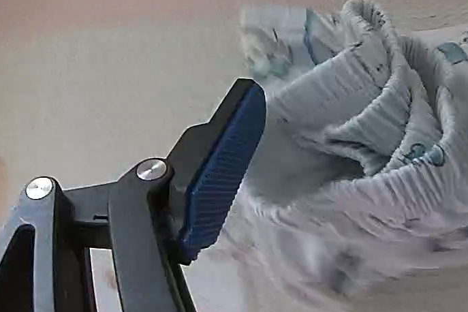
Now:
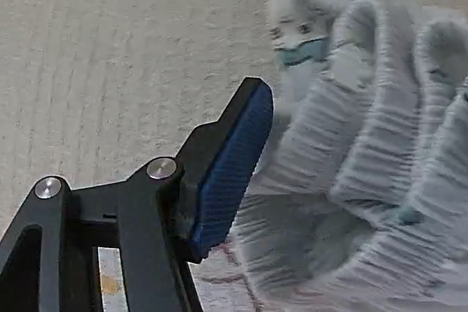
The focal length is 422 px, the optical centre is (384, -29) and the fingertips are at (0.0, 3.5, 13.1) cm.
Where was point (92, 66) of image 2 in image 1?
[122, 114]
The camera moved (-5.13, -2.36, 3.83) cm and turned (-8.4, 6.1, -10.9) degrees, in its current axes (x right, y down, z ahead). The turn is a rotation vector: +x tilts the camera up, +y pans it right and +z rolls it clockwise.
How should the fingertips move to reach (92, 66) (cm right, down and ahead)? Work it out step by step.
Match in image 1: (122, 114)
Lens distortion: significant, but it mostly cancels in the depth
With the camera's turn undone = (122, 114) rotated by (8.4, -6.1, 10.9) degrees = (47, -2)
Shift in y = -2 - 66 = -68 px
Pixels from centre = -2 - (-29) = 27 px
Depth = (focal length · move down - pixels from centre · move ahead) / shift = (422 · (-2.36) - 27 · 3.83) / (-68) = (-995.92 - 103.41) / (-68) = -1099.33 / (-68) = 16.2 cm
Right of the camera ≈ -13.9 cm
Down from the camera ≈ 4.5 cm
From the fingertips = (right, down, depth) - fingertips = (-13.9, 4.5, 16.2) - (0.0, 3.5, 13.1) = (-13.9, 1.0, 3.1) cm
Is that point where the fingertips would close? no
